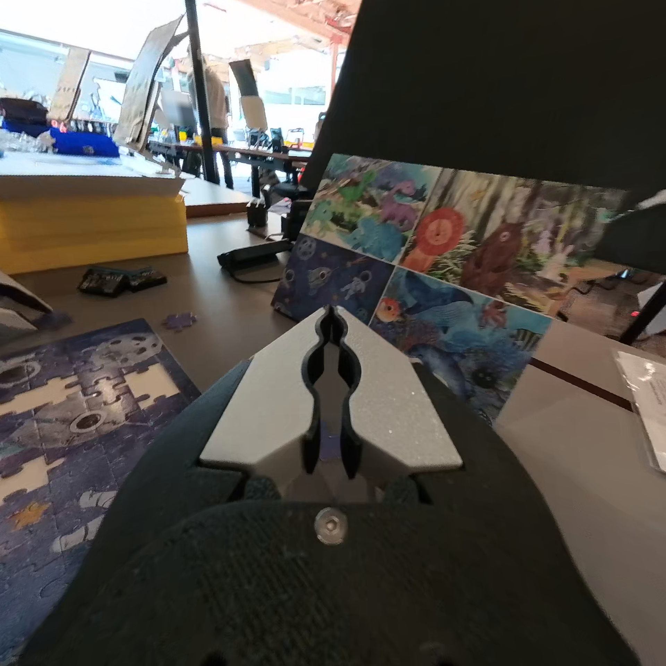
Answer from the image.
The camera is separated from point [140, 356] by 29.1 centimeters.
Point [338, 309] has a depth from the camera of 12.7 centimeters.
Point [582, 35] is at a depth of 23.9 centimeters.
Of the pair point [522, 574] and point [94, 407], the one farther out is point [94, 407].
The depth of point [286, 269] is 38.4 centimeters.
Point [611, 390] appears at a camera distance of 31.8 centimeters.
